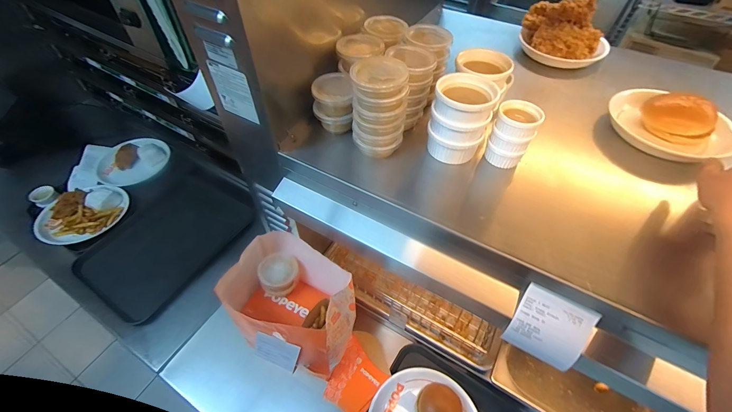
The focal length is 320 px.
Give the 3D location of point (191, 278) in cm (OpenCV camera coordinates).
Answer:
(-44.7, 18.5, 81.9)

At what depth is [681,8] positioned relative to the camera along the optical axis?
142.4cm

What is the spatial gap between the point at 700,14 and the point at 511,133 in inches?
69.16

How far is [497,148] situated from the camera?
1.488 ft

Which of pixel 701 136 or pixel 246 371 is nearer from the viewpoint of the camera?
pixel 701 136

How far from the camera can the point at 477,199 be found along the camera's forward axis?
1.668 feet

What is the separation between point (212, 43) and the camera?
0.392 m

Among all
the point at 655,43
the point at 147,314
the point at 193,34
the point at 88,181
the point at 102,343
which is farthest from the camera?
the point at 655,43

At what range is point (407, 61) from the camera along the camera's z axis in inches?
17.57

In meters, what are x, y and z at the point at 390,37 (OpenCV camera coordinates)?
(0.040, -0.272, 0.515)

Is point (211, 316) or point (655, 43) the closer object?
point (211, 316)

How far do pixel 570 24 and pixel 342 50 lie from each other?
484 mm

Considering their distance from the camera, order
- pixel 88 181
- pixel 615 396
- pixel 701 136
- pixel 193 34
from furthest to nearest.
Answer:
pixel 88 181 → pixel 615 396 → pixel 701 136 → pixel 193 34

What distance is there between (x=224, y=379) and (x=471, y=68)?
30.59 inches

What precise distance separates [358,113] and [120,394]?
162.0cm

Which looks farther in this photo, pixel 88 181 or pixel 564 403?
pixel 88 181

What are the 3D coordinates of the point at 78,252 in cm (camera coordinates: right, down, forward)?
(-72.7, 11.8, 80.7)

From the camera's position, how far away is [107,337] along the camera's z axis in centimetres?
141.3

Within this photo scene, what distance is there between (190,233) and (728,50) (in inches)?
91.38

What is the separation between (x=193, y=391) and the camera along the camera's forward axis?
677 mm

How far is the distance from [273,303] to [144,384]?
1.155 m

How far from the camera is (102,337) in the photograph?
1415mm

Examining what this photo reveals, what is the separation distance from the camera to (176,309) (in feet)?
2.514
